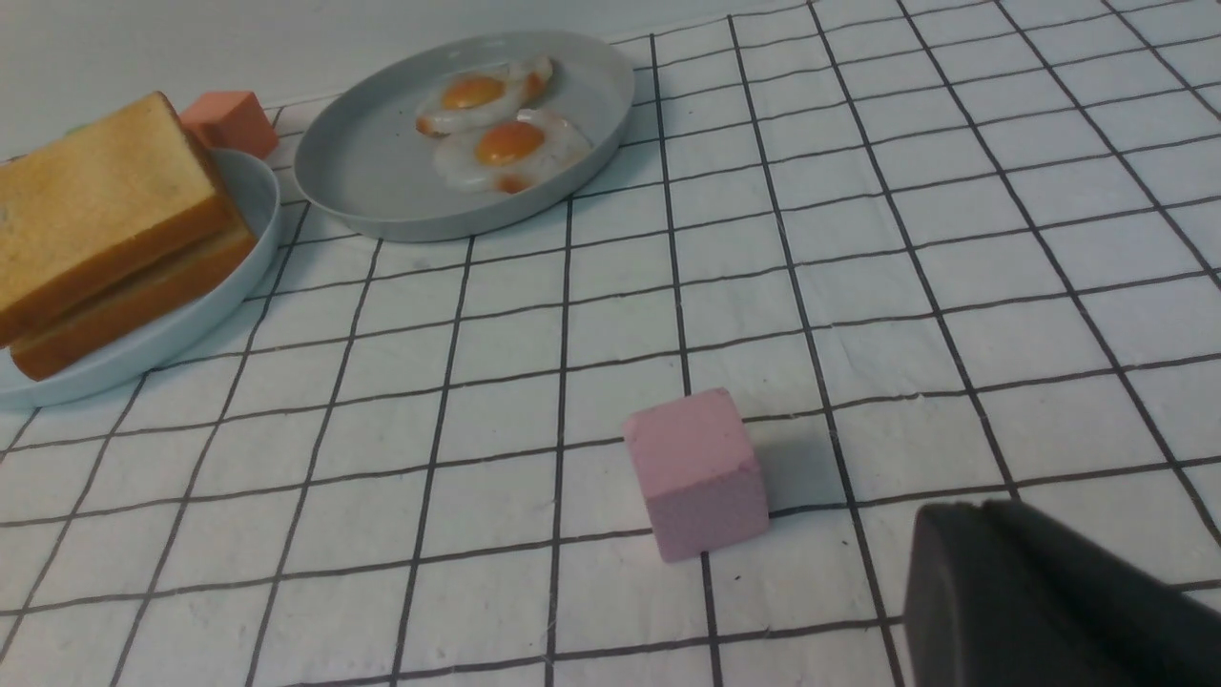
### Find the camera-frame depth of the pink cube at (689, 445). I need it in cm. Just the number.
25.4

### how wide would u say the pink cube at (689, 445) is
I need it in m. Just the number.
0.034

